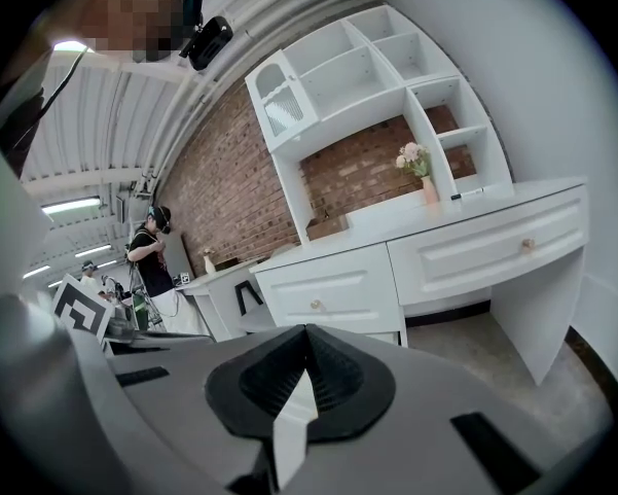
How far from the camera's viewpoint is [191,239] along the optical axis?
191.4 centimetres

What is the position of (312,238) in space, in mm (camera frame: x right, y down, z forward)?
(16, -49, 821)

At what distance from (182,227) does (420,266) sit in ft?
9.148

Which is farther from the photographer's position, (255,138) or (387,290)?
(255,138)

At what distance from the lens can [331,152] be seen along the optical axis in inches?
35.16

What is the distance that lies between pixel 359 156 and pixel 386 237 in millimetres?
772

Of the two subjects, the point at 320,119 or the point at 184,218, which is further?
the point at 184,218

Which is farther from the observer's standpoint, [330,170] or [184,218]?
[184,218]

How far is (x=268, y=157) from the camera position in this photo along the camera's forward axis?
43.15 inches

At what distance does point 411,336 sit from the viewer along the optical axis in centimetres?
80.1

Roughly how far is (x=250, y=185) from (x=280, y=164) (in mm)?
585

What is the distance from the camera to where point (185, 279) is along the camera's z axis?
112.0cm

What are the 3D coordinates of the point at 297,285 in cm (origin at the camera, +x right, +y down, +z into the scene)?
(-3.1, 10.3, 41.3)

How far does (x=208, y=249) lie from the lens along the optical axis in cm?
156.7

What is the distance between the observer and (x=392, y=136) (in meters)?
0.722

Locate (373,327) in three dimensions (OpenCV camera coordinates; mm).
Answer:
(158, 195, 339)

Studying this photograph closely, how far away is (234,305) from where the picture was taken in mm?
939

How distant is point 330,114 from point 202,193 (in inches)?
66.31

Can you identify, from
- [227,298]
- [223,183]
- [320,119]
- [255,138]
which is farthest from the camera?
[223,183]

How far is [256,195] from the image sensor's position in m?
1.226

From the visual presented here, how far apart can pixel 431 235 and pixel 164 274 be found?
5.675ft

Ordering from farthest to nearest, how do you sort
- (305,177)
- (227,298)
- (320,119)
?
(305,177), (227,298), (320,119)

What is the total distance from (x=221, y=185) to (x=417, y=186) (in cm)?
165.3
